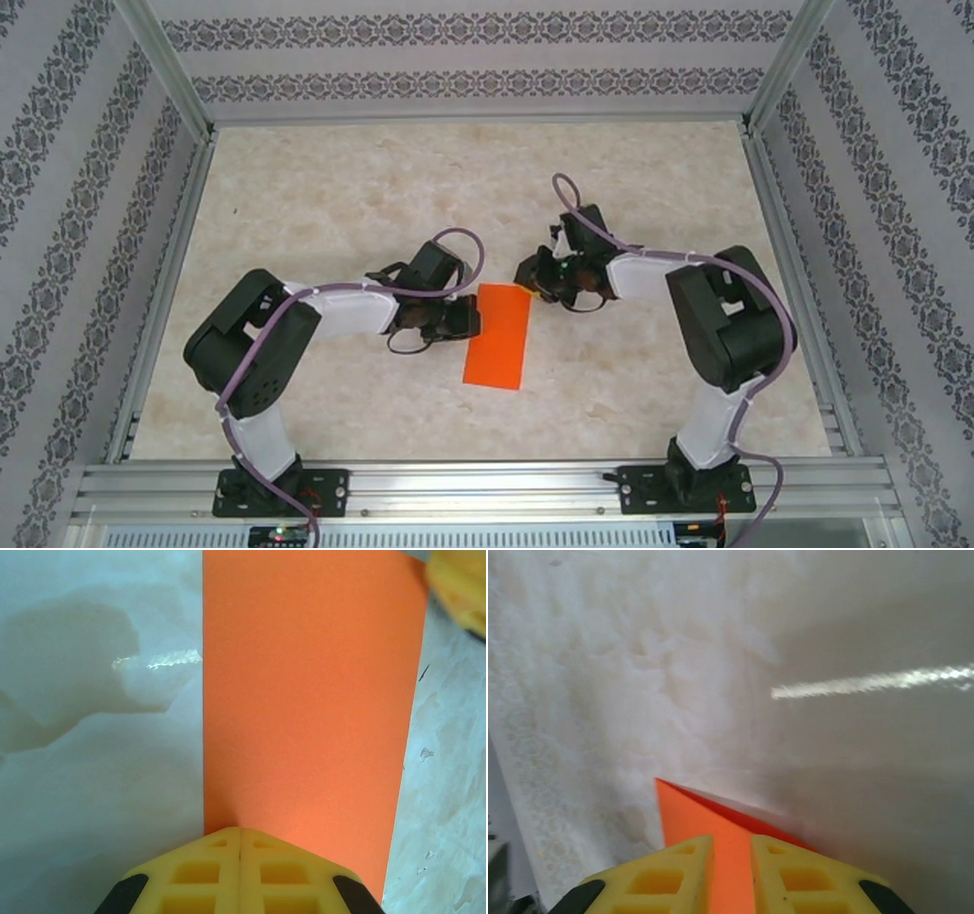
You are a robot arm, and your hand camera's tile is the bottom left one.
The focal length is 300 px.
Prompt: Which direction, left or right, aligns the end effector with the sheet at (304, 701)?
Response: Easy: right.

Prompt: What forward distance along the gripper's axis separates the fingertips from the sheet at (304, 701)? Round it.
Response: Roughly 0.02 meters ahead of the tips.

